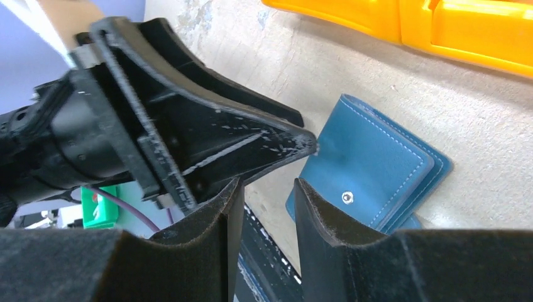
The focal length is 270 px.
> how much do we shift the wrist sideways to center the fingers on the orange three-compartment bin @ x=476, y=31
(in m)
Right: 0.082m
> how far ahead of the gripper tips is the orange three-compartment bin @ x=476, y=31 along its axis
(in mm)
Approx. 23mm
